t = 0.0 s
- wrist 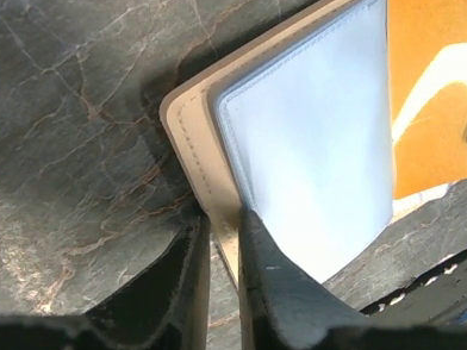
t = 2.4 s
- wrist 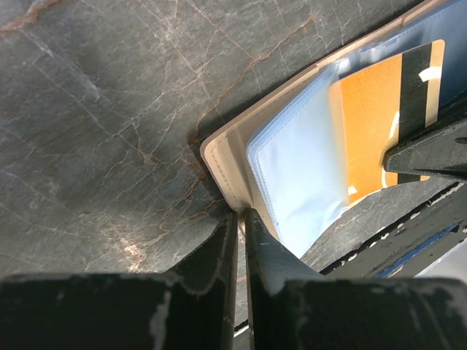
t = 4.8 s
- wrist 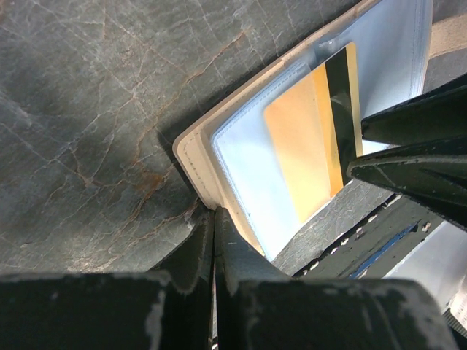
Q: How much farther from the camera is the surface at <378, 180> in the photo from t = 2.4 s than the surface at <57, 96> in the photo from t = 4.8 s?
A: 8.8 cm.
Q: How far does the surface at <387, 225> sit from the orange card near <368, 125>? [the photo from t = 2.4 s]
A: 12.5 cm.
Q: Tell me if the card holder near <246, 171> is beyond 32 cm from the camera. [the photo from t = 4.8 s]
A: Nope.
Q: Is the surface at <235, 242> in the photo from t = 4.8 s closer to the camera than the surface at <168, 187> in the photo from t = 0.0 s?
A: Yep.
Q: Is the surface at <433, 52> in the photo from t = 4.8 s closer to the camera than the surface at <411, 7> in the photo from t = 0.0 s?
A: Nope.
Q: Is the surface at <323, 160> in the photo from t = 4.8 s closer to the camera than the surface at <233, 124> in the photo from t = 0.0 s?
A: Nope.
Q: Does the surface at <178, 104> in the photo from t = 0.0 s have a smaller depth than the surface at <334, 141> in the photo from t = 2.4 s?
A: Yep.
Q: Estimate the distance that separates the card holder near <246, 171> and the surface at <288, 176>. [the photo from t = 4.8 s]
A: 2.8 cm.
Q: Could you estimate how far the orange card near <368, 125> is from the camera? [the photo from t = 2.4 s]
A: 15.0 cm.
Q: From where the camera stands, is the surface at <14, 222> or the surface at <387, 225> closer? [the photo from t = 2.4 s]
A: The surface at <14, 222>.
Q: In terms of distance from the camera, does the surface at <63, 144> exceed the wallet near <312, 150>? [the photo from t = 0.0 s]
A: Nope.
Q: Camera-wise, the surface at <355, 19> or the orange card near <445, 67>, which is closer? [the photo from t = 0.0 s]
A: The surface at <355, 19>.
